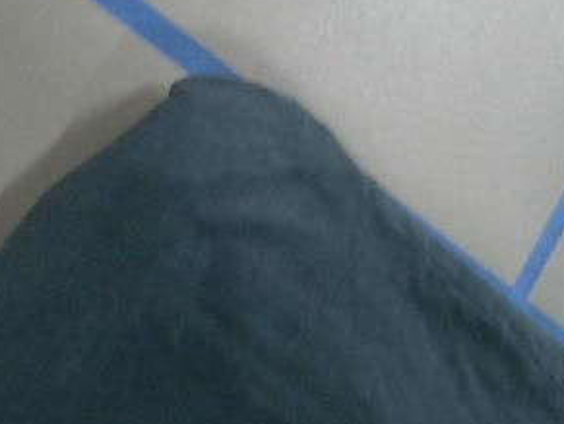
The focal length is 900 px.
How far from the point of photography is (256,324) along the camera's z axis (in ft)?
1.008

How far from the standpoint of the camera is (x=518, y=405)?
1.191 ft

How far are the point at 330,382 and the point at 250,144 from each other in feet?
0.303

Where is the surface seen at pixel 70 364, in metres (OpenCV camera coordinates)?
(-0.066, 0.048, 0.280)

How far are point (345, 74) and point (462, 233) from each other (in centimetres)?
8.0

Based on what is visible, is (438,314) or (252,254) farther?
(438,314)

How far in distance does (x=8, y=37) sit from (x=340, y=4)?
4.38 inches

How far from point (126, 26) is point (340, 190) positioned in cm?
9.1

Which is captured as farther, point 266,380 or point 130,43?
point 266,380

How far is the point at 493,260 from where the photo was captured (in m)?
0.355

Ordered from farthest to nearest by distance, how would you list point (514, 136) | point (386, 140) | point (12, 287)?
1. point (514, 136)
2. point (386, 140)
3. point (12, 287)

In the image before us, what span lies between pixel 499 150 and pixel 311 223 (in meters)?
0.087

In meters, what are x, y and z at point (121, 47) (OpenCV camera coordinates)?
(-0.049, -0.051, 0.278)

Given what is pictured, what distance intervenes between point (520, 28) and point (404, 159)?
0.231 feet

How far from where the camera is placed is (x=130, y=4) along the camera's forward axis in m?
0.278

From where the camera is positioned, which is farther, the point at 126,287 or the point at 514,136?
the point at 514,136

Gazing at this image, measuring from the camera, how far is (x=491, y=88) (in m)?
0.343

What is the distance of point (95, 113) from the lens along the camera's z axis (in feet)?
0.910

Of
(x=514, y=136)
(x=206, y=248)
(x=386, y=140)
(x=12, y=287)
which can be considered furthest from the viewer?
(x=514, y=136)

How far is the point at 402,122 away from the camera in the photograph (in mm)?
327

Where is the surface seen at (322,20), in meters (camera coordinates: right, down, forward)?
(0.014, -0.065, 0.307)

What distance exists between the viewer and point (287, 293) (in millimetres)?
311

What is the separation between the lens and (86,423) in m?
0.285
